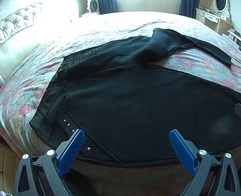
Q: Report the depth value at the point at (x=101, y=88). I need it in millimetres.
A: about 251 mm
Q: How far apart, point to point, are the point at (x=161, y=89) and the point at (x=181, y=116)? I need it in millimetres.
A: about 74 mm
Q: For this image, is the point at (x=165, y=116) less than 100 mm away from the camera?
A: no
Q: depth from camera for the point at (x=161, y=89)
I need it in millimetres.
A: about 225 mm
